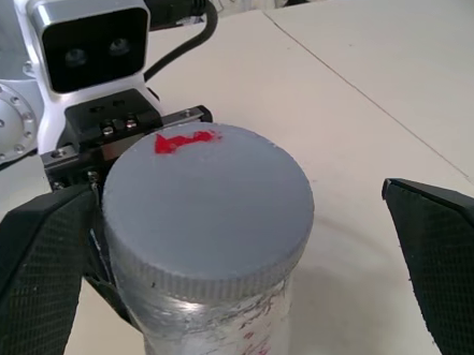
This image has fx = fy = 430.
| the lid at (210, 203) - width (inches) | 1.9 |
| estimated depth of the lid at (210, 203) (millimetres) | 97 |
